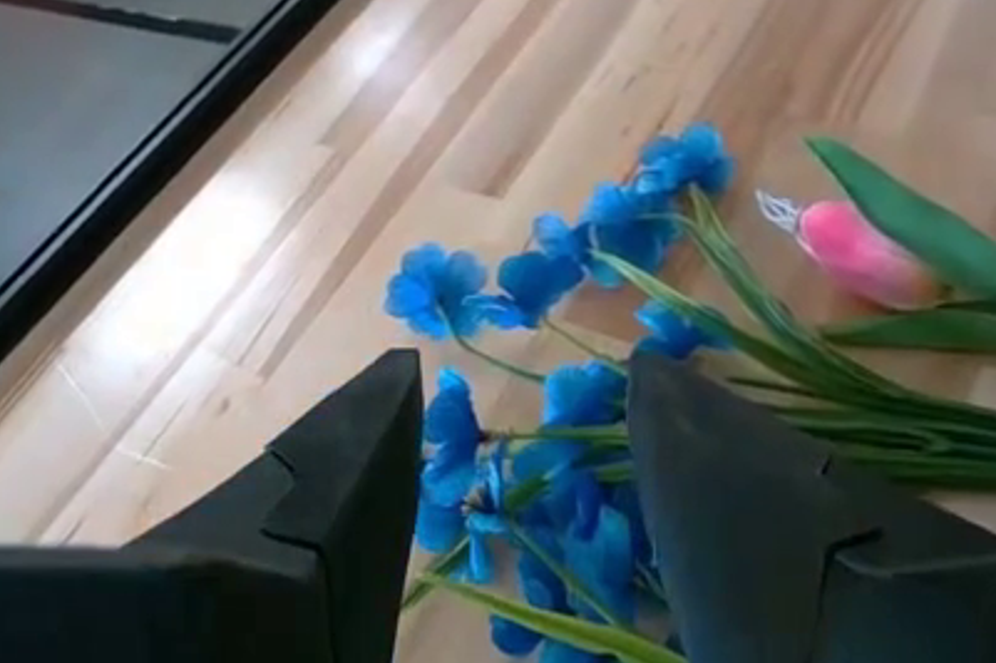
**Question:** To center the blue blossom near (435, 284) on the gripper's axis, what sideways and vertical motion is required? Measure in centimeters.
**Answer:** Left 1.9 centimeters, then down 5.3 centimeters.

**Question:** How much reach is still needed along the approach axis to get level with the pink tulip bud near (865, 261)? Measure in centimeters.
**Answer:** 13.1 centimeters.

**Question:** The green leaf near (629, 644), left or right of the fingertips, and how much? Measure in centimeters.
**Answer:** Right 3.0 centimeters.

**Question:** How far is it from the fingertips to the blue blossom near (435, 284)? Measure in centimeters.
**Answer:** 17.9 centimeters.

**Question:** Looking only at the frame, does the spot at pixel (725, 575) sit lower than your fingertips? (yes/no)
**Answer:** Yes.

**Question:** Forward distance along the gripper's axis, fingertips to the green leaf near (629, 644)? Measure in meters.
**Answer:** 0.050 meters.

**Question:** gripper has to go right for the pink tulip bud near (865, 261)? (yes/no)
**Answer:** Yes.

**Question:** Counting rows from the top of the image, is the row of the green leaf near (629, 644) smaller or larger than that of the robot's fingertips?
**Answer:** Larger.

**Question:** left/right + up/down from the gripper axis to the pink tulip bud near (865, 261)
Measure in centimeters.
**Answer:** Right 11.2 centimeters, then down 3.0 centimeters.

